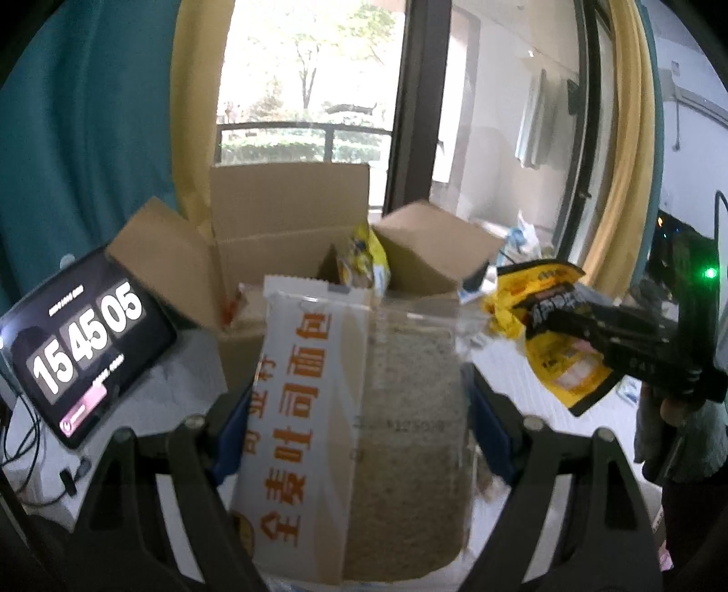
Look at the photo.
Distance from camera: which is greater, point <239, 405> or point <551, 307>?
point <551, 307>

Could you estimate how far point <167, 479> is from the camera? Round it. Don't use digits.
seven inches

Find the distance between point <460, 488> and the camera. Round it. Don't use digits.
three inches

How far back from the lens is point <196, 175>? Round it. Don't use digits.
twelve inches

